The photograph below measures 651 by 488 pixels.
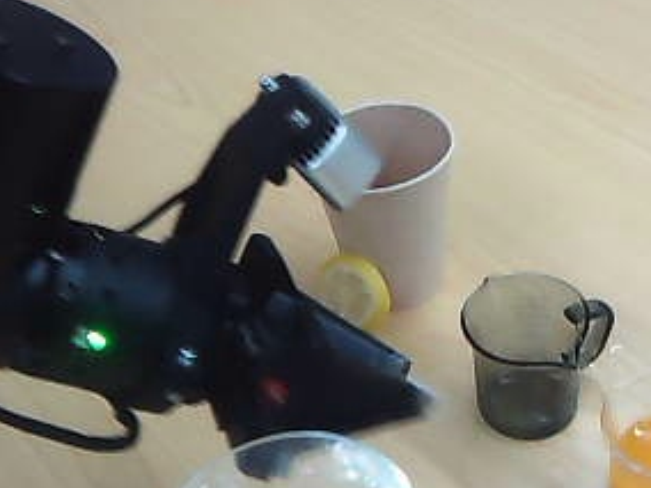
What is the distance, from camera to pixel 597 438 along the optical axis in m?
0.483

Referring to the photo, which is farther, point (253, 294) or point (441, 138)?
point (441, 138)

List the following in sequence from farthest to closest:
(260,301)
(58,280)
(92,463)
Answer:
(92,463) > (260,301) > (58,280)

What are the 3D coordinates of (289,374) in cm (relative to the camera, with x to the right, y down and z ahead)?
(-1.2, 4.3, 34.1)

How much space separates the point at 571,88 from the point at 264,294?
1.218 ft

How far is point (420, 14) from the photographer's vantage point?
0.788 m

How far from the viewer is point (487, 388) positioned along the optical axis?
48.1 centimetres

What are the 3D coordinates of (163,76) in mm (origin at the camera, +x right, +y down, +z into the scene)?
(-115, -119, 775)

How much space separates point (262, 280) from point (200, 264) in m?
0.051

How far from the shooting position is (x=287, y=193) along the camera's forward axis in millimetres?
655

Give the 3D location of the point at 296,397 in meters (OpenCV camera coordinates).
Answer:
(-0.010, 0.052, 0.349)

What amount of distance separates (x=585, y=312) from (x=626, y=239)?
0.122m

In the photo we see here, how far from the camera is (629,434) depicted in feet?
1.421

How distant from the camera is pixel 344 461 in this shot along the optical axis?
0.845 feet

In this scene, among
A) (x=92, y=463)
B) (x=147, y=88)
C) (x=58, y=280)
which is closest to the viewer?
(x=58, y=280)

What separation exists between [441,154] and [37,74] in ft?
0.887

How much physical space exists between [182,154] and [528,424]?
0.323 metres

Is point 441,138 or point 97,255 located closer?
point 97,255

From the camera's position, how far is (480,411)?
50.7 centimetres

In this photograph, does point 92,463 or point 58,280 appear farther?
point 92,463

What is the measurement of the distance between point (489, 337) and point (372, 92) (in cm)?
29.8

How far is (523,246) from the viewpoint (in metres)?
0.589

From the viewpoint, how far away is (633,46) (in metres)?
0.717
